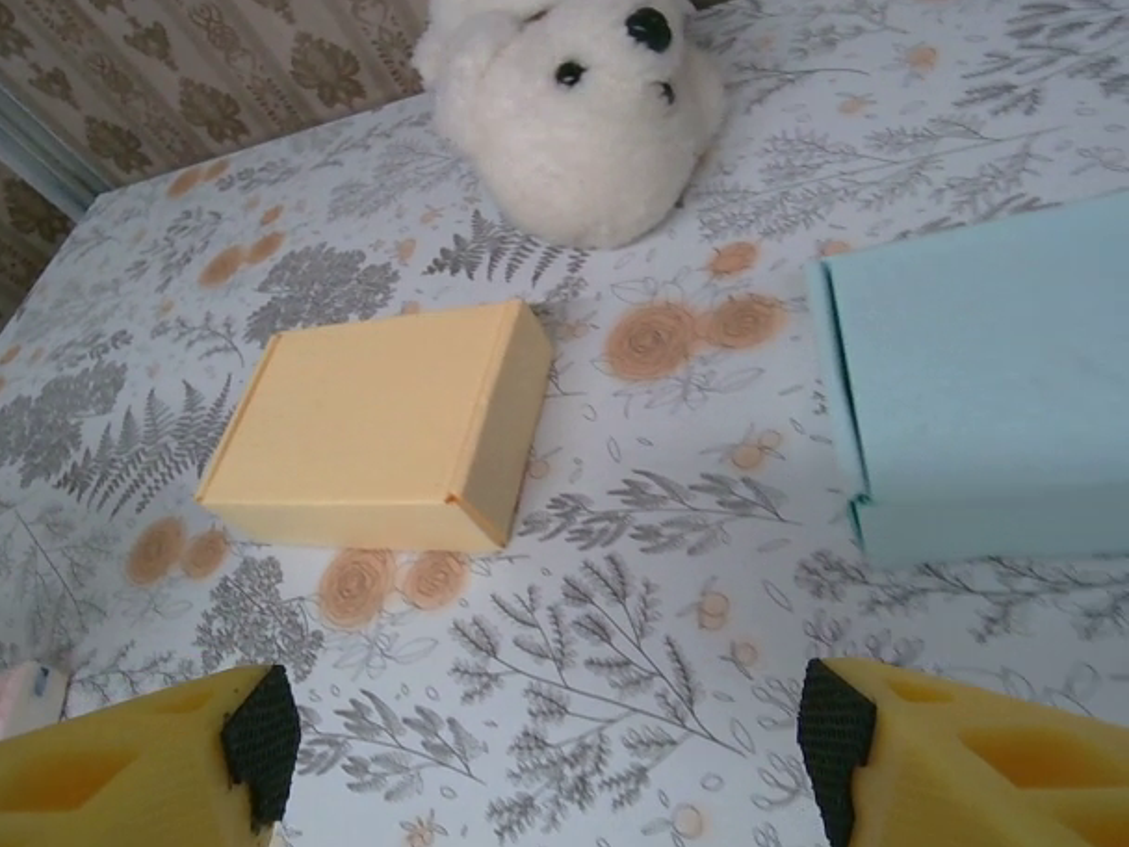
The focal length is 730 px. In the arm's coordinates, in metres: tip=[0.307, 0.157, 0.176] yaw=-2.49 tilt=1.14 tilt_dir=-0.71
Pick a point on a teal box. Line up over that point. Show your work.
Teal box: pixel (973, 344)
Spot straight below the gripper: (776, 845)
Error right in the picture ≈ 0.095 m
Error up in the picture ≈ 0.124 m
Picture right, in the arm's axes = (cos(yaw), sin(yaw)) = (cos(-2.49), sin(-2.49)) = (-0.795, -0.606)
Picture up, in the arm's axes = (-sin(yaw), cos(yaw)) = (0.606, -0.795)
Move = error right × picture right + error up × picture up = 0.095 × (-0.795, -0.606) + 0.124 × (0.606, -0.795) = (0.000, -0.156) m
New position = tip + move = (0.307, 0.157) + (0.000, -0.156) = (0.307, 0.001) m
Distance to move = √(0.000² + (-0.156)²) = 0.156 m
Lined up before moving (within 0.02 m)? 0.156 ≥ 0.02, so no
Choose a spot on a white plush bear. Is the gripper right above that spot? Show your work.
White plush bear: pixel (569, 84)
Spot straight below the gripper: (776, 845)
Error right in the picture ≈ -0.014 m
Error up in the picture ≈ 0.281 m
Picture right, in the arm's axes = (cos(yaw), sin(yaw)) = (cos(-2.49), sin(-2.49)) = (-0.795, -0.606)
Picture up, in the arm's axes = (-sin(yaw), cos(yaw)) = (0.606, -0.795)
Move = error right × picture right + error up × picture up = -0.014 × (-0.795, -0.606) + 0.281 × (0.606, -0.795) = (0.181, -0.215) m
New position = tip + move = (0.307, 0.157) + (0.181, -0.215) = (0.488, -0.058) m
Distance to move = √(0.181² + (-0.215)²) = 0.281 m
Lined up (within 0.02 m)? 0.281 ≥ 0.02, so no
